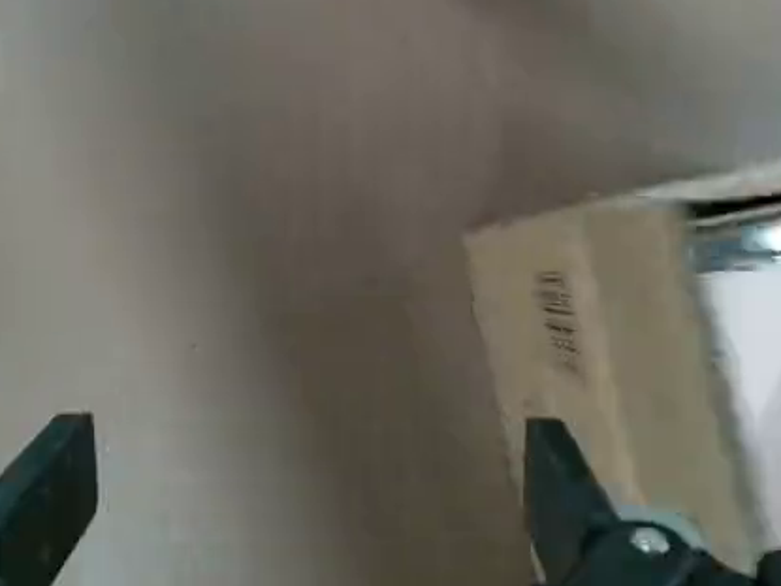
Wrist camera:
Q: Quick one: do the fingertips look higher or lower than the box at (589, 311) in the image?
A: lower
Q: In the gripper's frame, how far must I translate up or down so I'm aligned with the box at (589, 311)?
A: down: 1.1 in
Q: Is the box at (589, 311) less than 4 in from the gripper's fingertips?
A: no
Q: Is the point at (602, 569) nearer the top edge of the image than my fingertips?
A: no
